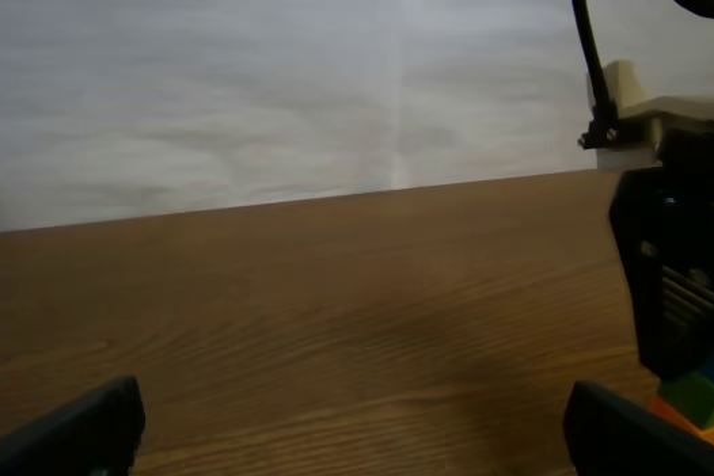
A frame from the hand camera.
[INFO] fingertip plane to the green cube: 0.103 meters
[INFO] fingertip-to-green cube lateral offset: 0.168 meters to the right
